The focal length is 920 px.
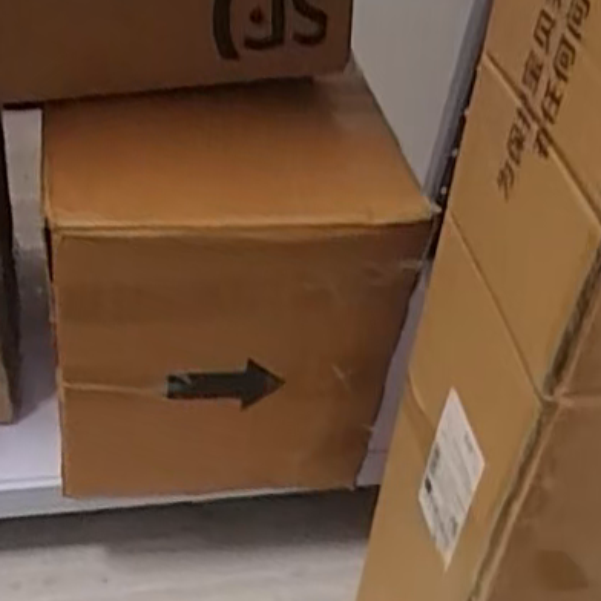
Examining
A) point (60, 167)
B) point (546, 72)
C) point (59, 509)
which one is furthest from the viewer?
point (59, 509)

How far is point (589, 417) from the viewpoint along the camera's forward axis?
1.727 feet

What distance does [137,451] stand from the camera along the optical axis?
2.791 feet

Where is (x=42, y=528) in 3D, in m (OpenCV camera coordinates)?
(-0.291, 0.256, 0.998)

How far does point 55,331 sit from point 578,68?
0.454m

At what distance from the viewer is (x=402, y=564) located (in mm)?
806

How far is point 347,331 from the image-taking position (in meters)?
0.804

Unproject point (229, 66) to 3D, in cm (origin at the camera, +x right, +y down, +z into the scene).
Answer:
(-6.3, -20.2, 82.2)

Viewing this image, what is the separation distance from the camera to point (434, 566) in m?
0.766

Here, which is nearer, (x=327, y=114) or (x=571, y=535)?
(x=571, y=535)

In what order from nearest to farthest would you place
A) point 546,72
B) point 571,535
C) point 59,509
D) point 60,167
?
point 546,72
point 571,535
point 60,167
point 59,509

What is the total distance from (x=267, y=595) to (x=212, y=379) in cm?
33.1

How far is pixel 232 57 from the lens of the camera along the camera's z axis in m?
0.816

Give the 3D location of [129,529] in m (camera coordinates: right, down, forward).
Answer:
(-0.198, 0.266, 1.034)

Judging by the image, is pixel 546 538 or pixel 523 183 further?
pixel 546 538

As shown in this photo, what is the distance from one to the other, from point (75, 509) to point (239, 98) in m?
0.447

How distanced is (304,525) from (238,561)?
3.71 inches

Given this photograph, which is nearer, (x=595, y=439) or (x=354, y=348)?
(x=595, y=439)

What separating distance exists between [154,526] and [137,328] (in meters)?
0.382

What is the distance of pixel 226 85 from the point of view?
83.2 centimetres

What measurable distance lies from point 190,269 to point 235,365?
117mm

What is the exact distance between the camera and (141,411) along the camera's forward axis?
32.34 inches

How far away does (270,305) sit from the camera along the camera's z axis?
762 mm
